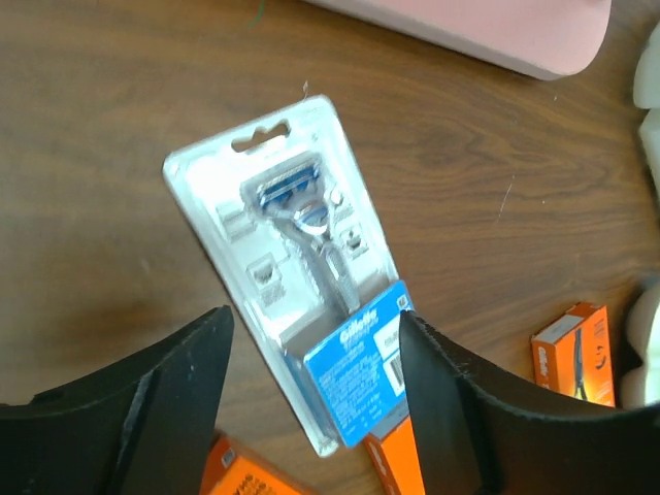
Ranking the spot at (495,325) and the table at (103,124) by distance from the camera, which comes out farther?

the spot at (495,325)

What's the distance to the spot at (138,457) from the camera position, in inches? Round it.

3 inches

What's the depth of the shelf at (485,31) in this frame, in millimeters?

268 millimeters

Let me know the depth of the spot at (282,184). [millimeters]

217 millimeters

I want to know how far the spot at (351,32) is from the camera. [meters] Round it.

0.24 meters

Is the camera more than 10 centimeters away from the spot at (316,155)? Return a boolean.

true

